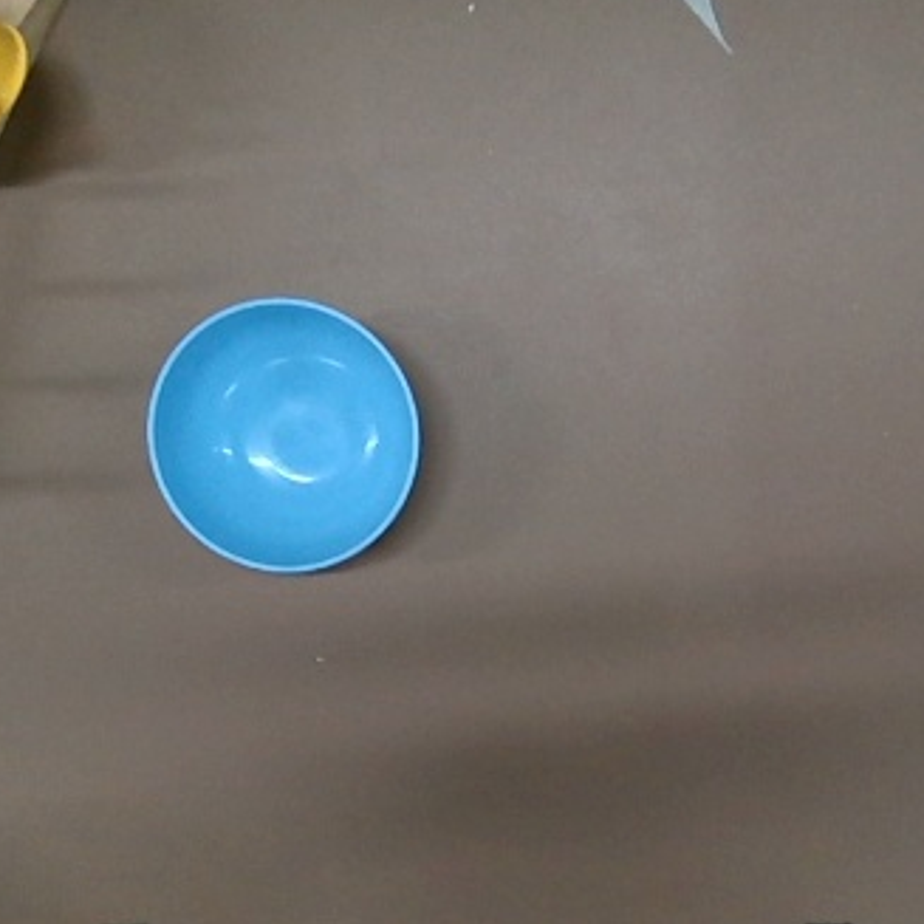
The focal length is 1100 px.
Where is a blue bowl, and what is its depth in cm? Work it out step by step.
Pixel: (281, 416)
Edge pixels: (261, 299), (306, 569)
Span in pixels = √((306 − 261)² + (569 − 299)²) = 274 px
Physical span ≈ 13.8 cm
Distance = focal length × physical span / span in pixels = 1100 × 13.8 / 274 = 55.4 cm
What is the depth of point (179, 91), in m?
0.564
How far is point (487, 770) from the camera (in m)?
0.605
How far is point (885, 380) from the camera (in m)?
0.575
